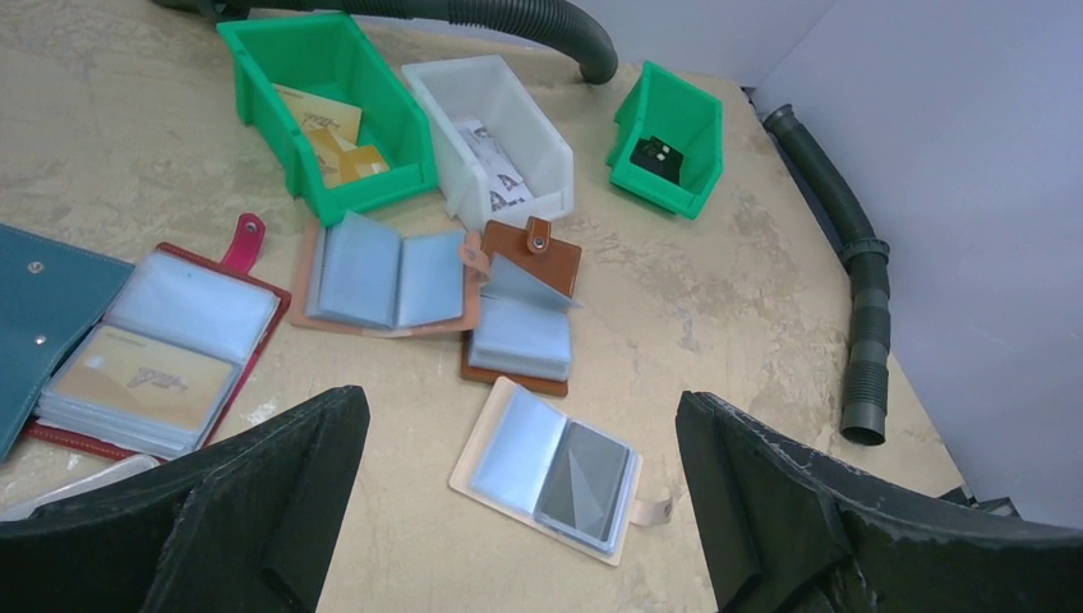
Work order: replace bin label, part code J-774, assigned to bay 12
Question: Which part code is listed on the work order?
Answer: J-774

Question: the item at (519, 447) how wide
Give it in inches. Just the number.
Answer: 2

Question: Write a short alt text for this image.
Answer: Gripper over a table of open card holders and plastic bins.

Question: Next: overall length of the item at (519, 447). Give it in inches. Just the number.
Answer: 4

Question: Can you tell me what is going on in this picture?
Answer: A two-fingered gripper is held above a tan surface with open card holders, plastic bins with items in them, and dark ribbed hoses near the walls.

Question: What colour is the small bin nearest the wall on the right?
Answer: It is green.

